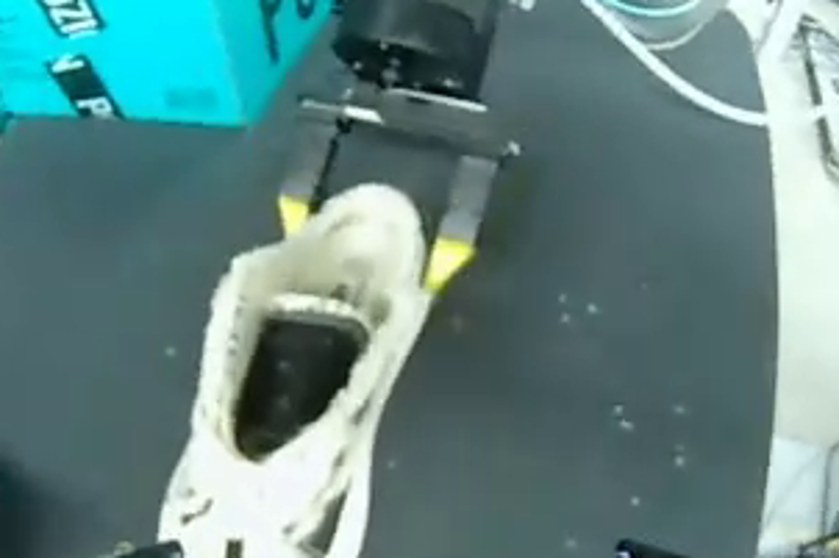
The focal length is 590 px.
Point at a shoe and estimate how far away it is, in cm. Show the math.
Position in the image: (315, 317)
Endpoints: (197, 395), (371, 444)
Size in pixels = √((371 − 197)² + (444 − 395)²) = 181 px
True size ≈ 7.8 cm
Depth = focal length × true size ÷ size in pixels = 590 × 7.8 ÷ 181 = 25.4 cm
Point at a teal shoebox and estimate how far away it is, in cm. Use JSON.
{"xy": [93, 15], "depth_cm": 33.6}
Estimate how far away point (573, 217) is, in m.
0.385
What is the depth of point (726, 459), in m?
0.309
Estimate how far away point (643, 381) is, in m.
0.332
